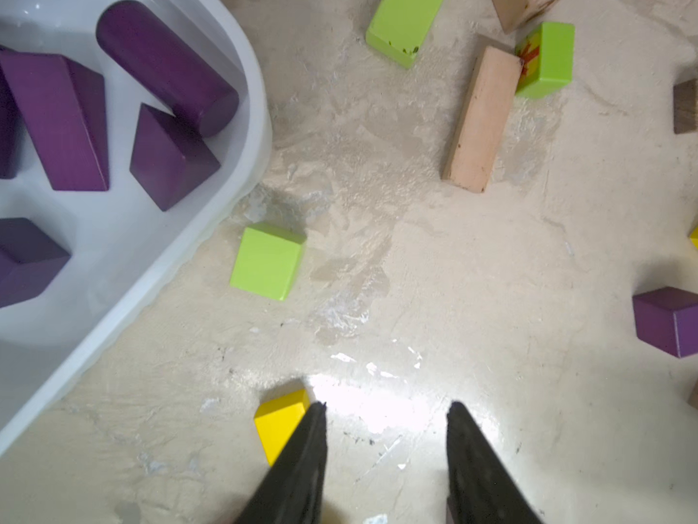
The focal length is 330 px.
how far ahead along the gripper direction is the green cube
I need it in m.

0.080

What's the left-right separation from the fingertips to the green cube (m)? Positive means right.

-0.061

